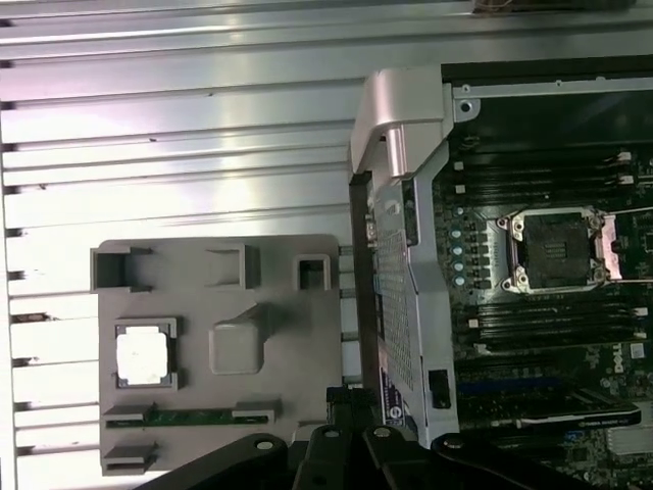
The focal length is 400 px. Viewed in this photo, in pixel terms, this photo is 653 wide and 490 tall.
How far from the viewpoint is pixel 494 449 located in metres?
0.10

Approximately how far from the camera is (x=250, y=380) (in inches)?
14.31

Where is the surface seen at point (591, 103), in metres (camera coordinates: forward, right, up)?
(0.238, 0.158, 0.087)

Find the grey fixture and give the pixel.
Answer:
[290, 398]

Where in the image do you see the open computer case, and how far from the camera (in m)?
(403,205), 0.223 m

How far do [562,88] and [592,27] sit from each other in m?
0.26

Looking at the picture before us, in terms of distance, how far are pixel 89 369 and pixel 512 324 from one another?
385 millimetres

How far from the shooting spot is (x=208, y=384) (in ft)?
1.19

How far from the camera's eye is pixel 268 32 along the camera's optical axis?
0.38 metres

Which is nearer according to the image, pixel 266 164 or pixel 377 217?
pixel 377 217

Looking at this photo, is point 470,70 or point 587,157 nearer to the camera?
point 470,70

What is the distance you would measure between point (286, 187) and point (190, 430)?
0.776ft

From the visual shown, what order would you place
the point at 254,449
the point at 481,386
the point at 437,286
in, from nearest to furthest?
the point at 254,449
the point at 437,286
the point at 481,386

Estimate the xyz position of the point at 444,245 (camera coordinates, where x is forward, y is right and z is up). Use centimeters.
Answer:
(35.8, 10.5, 0.4)

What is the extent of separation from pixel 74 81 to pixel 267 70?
0.18 metres

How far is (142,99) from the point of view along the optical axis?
1.237 feet

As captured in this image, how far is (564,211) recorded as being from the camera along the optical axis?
36.0 cm

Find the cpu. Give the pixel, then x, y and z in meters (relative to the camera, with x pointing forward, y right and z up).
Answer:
(140, 355), at (0.347, -0.161, -0.091)

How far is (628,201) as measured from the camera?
1.193 feet

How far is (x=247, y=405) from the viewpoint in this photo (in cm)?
35.3
